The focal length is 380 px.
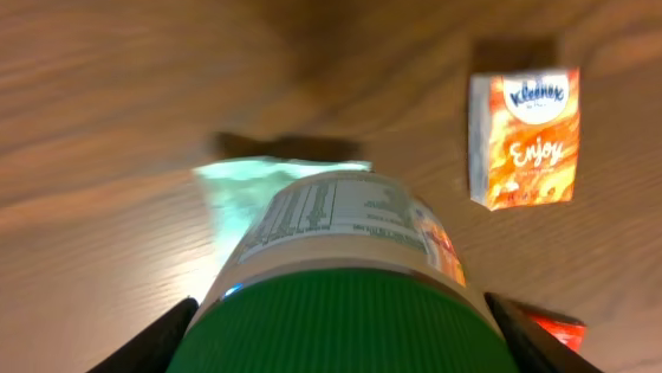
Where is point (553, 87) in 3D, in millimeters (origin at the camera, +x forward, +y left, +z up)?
(196, -115, 51)

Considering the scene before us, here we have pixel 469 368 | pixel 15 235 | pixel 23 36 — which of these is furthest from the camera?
pixel 15 235

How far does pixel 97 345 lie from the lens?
0.233 m

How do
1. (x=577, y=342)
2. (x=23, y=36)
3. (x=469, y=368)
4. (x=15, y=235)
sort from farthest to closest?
(x=577, y=342) > (x=15, y=235) > (x=23, y=36) > (x=469, y=368)

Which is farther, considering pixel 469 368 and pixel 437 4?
pixel 437 4

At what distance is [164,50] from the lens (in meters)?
0.198

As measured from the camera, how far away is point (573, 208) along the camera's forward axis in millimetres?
250

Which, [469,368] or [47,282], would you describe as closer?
[469,368]

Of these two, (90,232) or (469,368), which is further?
(90,232)

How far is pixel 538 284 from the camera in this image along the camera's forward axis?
0.855ft

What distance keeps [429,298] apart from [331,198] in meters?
0.037

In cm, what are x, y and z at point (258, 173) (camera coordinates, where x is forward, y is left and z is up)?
(21.7, 4.1, 0.7)

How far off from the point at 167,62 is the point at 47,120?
6.9cm

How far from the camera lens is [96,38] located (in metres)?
0.193

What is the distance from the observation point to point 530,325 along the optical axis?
0.244 ft

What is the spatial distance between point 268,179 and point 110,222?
0.092 m

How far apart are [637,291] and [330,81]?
0.268 metres

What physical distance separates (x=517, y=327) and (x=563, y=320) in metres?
0.247

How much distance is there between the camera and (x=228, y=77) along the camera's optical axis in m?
0.205

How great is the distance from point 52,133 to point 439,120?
21.1 centimetres

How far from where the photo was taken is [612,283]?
0.268 metres

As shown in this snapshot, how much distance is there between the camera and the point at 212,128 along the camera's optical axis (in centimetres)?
21.0

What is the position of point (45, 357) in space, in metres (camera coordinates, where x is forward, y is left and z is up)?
(0.231, 0.173, -0.104)
